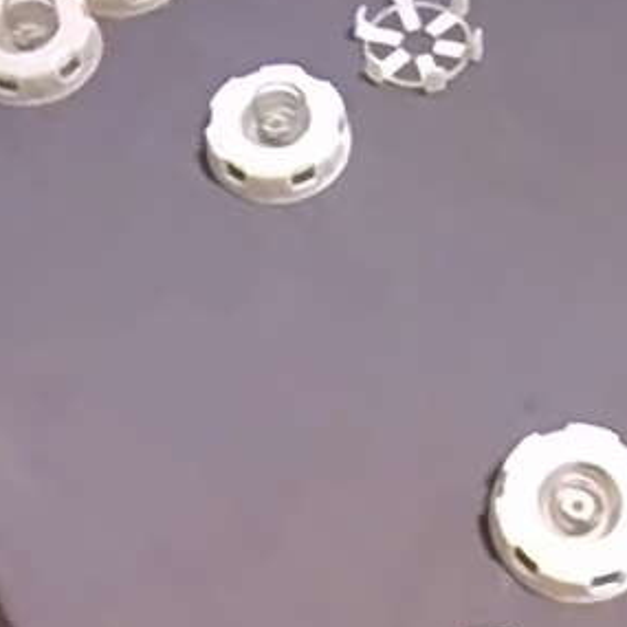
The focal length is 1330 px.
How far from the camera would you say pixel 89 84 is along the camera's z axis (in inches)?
24.96

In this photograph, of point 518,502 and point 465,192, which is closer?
point 518,502

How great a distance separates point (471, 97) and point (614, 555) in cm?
22.9

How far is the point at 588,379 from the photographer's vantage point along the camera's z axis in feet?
1.751

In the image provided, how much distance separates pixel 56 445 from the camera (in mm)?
546

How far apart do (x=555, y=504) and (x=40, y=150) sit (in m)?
0.292

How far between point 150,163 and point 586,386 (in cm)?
22.3

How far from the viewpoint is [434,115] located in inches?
23.77

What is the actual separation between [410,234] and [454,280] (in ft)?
0.100

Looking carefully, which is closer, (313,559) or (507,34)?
(313,559)

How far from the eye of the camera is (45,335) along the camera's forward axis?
0.578 m

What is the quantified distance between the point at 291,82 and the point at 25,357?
0.542 ft

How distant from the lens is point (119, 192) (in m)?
0.606

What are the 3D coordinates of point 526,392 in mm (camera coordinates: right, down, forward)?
(86, 32, 532)

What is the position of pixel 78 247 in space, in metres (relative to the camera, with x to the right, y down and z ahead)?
(-0.104, -0.030, 0.598)

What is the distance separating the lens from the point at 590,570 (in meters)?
0.481

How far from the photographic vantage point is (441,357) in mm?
546

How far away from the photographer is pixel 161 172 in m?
0.605

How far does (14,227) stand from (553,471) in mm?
267

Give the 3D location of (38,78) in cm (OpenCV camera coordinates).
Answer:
(-12.6, -10.8, 61.3)

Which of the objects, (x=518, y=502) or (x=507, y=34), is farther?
(x=507, y=34)
